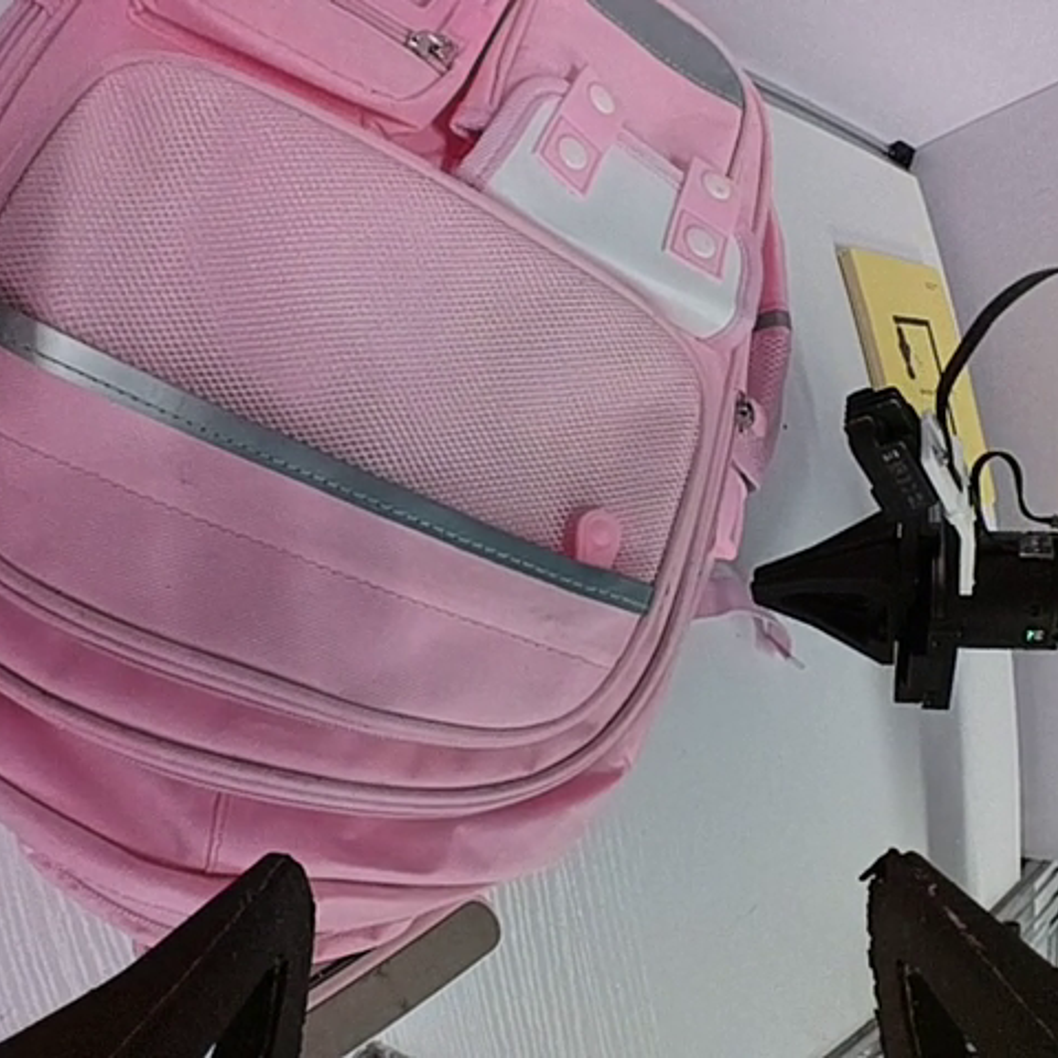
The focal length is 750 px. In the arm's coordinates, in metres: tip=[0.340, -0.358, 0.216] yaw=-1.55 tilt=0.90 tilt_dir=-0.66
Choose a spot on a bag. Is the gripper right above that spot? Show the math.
Bag: pixel (351, 329)
Going straight down, the gripper lands at: (329, 780)
Offset right in the image: about -0.008 m, ignoring height (the point only appears right of the landing spot because of the viewpoint)
Offset up in the image: about 0.119 m
Image right, in the arm's axes = (cos(yaw), sin(yaw)) = (cos(-1.55), sin(-1.55)) = (0.021, -1.000)
Image up, in the arm's axes = (-sin(yaw), cos(yaw)) = (1.000, 0.021)
Move = offset right * image right + offset up * image up = -0.008 * (0.021, -1.000) + 0.119 * (1.000, 0.021) = (0.119, 0.010) m
Target = tip + move = (0.340, -0.358) + (0.119, 0.010) = (0.459, -0.348) m
Distance to move = sqrt(0.119^2 + 0.010^2) = 0.119 m
Lined up (within 0.02 m)? 0.119 >= 0.02, so no
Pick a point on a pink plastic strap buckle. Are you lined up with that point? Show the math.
Pink plastic strap buckle: pixel (583, 131)
Going straight down, the gripper lands at: (329, 780)
Offset right in the image: about 0.058 m
Offset up in the image: about 0.209 m
Image right, in the arm's axes = (cos(yaw), sin(yaw)) = (cos(-1.55), sin(-1.55)) = (0.021, -1.000)
Image up, in the arm's axes = (-sin(yaw), cos(yaw)) = (1.000, 0.021)
Move = offset right * image right + offset up * image up = 0.058 * (0.021, -1.000) + 0.209 * (1.000, 0.021) = (0.210, -0.054) m
Target = tip + move = (0.340, -0.358) + (0.210, -0.054) = (0.550, -0.412) m
Distance to move = sqrt(0.210^2 + (-0.054)^2) = 0.217 m
Lined up (within 0.02 m)? 0.217 >= 0.02, so no
